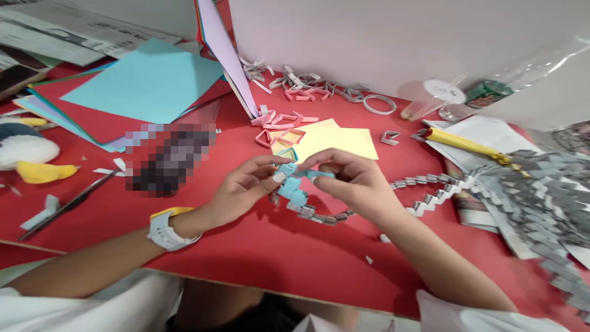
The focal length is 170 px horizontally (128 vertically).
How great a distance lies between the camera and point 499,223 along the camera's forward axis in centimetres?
34.5

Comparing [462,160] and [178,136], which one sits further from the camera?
[462,160]

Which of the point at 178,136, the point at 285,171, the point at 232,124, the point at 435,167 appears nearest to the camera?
the point at 285,171

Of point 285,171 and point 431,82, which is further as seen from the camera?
point 431,82

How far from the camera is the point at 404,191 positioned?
0.35 meters

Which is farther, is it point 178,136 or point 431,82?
point 431,82

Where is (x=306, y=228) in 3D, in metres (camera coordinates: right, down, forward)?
(0.018, 0.132, 0.285)

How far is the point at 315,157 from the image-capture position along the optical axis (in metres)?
0.18

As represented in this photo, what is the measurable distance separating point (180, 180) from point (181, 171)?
0.02 m

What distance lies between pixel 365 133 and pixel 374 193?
0.947ft

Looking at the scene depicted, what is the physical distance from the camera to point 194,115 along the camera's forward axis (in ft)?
1.14

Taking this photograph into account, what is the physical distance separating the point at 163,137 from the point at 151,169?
0.07 meters

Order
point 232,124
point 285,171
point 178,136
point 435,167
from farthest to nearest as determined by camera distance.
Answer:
point 435,167
point 232,124
point 178,136
point 285,171

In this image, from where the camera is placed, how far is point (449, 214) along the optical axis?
347mm

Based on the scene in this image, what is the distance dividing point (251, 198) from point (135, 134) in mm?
234

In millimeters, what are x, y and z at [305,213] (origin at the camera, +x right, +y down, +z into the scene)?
(12, 72, 206)

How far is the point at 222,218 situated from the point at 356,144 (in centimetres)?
32.0

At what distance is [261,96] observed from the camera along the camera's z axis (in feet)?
1.31

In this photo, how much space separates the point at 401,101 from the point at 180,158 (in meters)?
0.60

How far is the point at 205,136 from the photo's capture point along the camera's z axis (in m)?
0.31

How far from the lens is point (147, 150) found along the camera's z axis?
0.26 meters

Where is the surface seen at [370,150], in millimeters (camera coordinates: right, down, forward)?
(166, -46, 382)

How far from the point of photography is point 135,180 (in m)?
0.26
